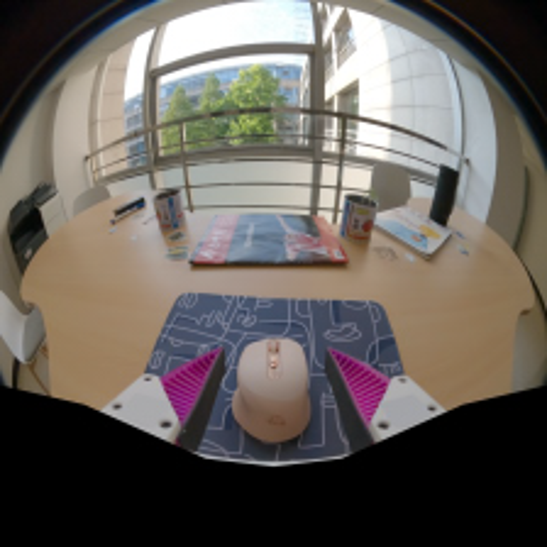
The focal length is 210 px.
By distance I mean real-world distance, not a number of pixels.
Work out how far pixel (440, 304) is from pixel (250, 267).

34.2 cm

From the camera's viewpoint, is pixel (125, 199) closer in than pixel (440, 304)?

nope

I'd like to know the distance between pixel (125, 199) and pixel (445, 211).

131.4 cm

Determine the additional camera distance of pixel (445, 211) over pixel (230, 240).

9.5 cm

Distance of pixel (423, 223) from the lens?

51.9 cm

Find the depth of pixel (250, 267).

35.8 cm

